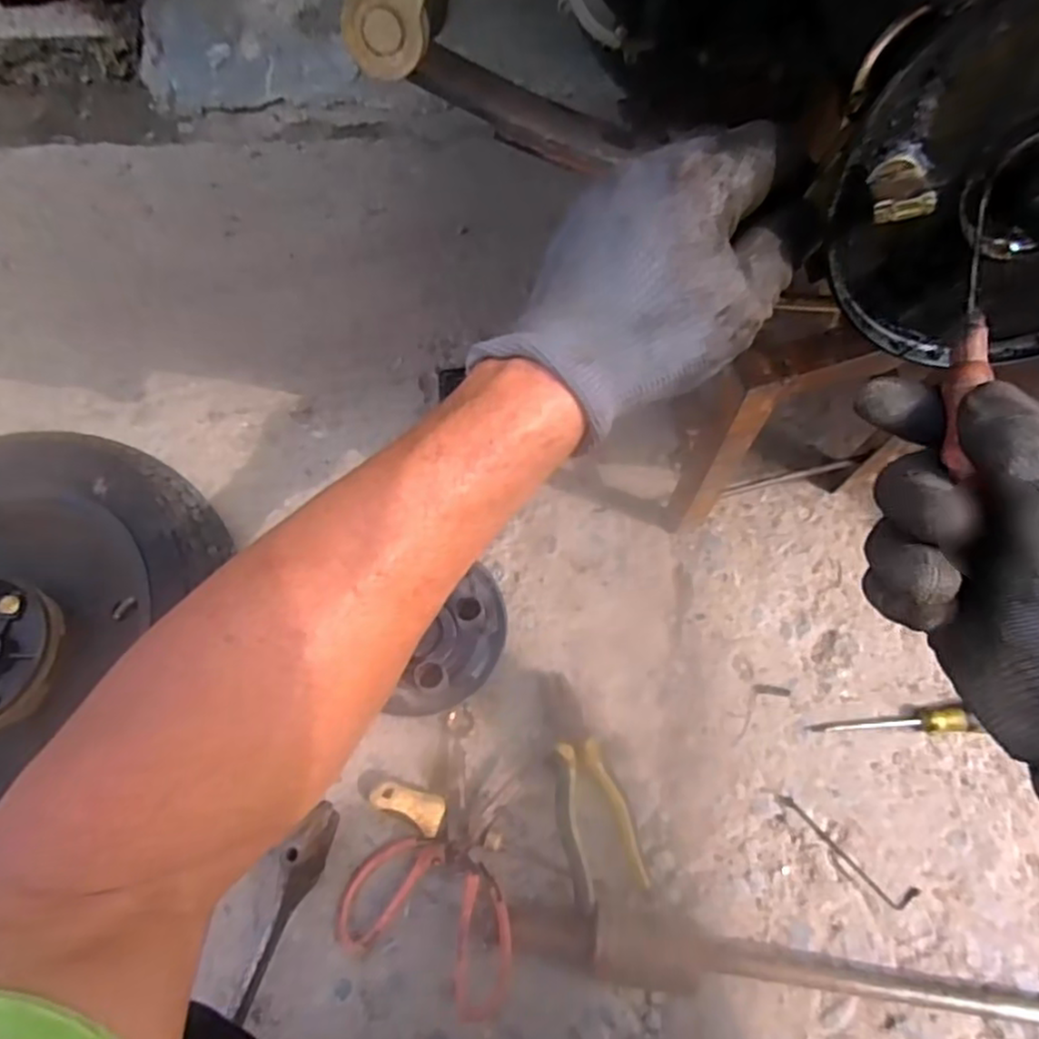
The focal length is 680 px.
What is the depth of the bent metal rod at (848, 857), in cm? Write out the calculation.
Edge pixels: (774, 797), (915, 898)
Real span ≈ 14.5 cm
Span in the image = √((915 - 774)² + (898 - 797)²) = 173 px
Distance = focal length × real span / span in the image = 680 × 14.5 / 173 = 57.0 cm
